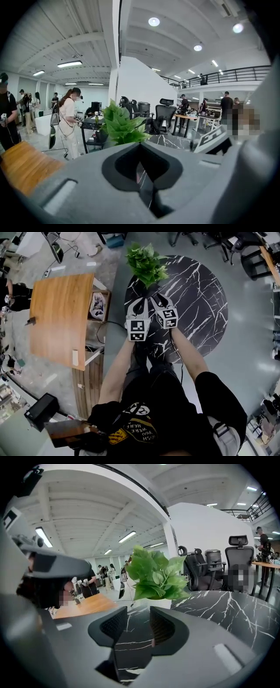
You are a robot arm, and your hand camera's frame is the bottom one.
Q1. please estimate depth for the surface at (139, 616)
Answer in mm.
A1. Approx. 255 millimetres.

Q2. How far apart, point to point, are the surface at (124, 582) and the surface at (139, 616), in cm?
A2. Approx. 128.0 centimetres.

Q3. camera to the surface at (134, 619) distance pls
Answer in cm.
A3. Approx. 24.4 centimetres.

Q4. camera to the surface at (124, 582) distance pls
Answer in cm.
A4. Approx. 148.6 centimetres.

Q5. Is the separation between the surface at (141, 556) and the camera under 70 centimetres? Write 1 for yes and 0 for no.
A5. 1

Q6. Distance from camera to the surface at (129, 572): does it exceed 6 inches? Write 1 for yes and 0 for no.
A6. 1

